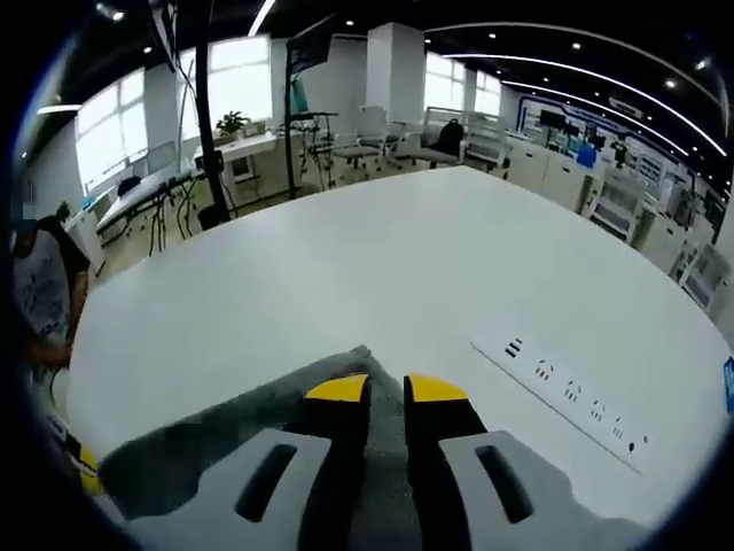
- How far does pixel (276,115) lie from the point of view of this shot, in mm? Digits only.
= 3287
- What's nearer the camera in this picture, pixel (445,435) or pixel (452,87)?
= pixel (445,435)
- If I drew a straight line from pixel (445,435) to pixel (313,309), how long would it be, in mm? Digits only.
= 210
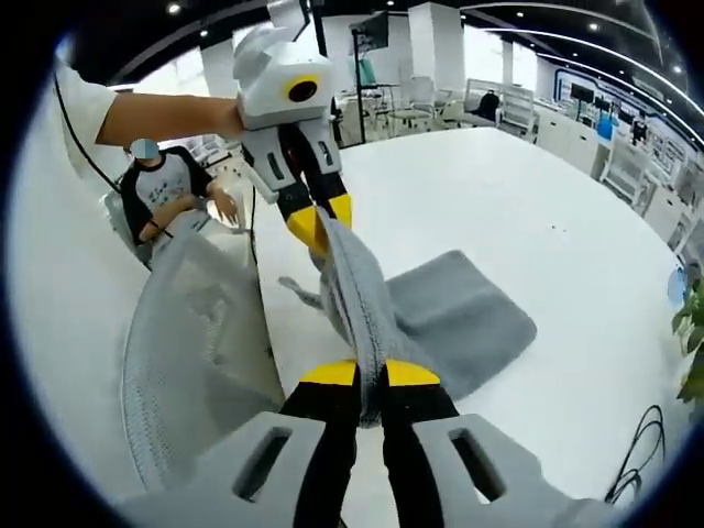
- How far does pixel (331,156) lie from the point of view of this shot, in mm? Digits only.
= 202
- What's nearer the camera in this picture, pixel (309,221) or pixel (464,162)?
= pixel (309,221)
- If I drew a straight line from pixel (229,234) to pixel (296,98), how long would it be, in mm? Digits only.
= 742
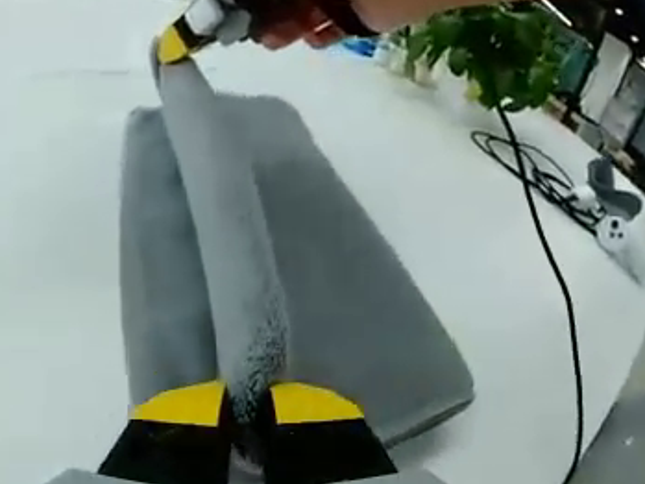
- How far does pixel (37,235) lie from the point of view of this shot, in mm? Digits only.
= 199
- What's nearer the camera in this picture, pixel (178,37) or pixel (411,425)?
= pixel (411,425)
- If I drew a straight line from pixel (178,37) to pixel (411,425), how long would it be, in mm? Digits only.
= 306
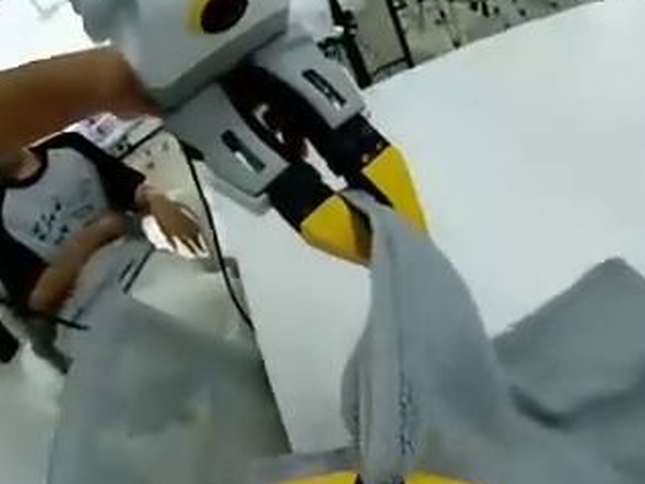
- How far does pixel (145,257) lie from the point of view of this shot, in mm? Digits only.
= 979
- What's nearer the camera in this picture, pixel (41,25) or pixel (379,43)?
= pixel (379,43)
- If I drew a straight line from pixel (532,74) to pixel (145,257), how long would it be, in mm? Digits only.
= 908
